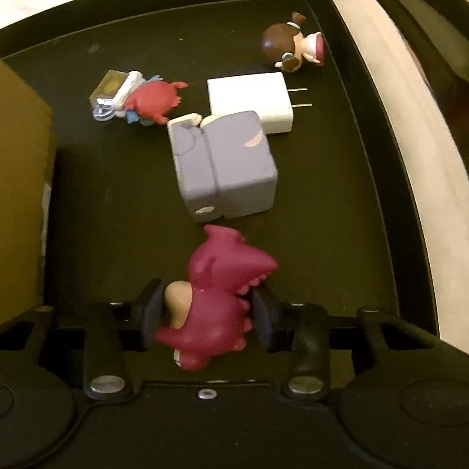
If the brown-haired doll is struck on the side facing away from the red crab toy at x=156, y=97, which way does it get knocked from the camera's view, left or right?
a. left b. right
a
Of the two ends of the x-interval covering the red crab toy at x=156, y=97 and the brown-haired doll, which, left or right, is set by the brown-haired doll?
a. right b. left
a
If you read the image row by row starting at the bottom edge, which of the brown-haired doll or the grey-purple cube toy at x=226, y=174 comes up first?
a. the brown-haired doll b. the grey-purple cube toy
b
